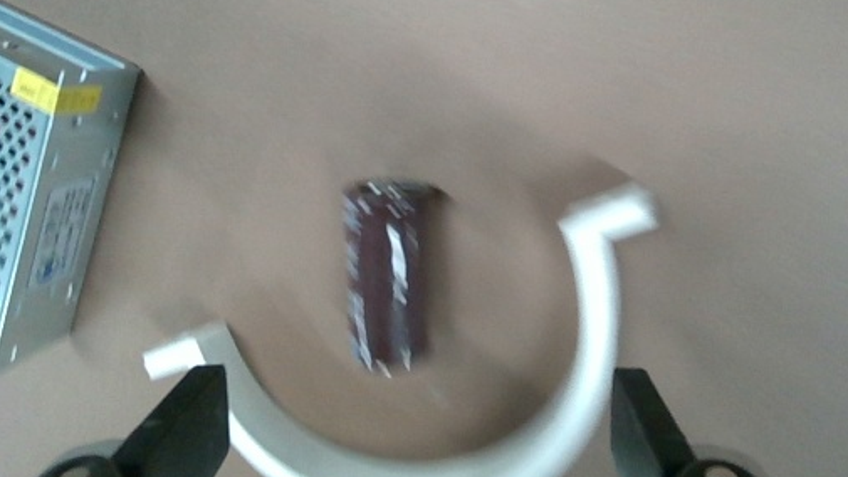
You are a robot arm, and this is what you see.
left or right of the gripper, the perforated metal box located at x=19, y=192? Left
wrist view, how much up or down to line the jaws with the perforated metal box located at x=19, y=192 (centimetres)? Up: 4.3cm
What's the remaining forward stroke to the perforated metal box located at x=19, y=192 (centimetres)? Around 7.3cm
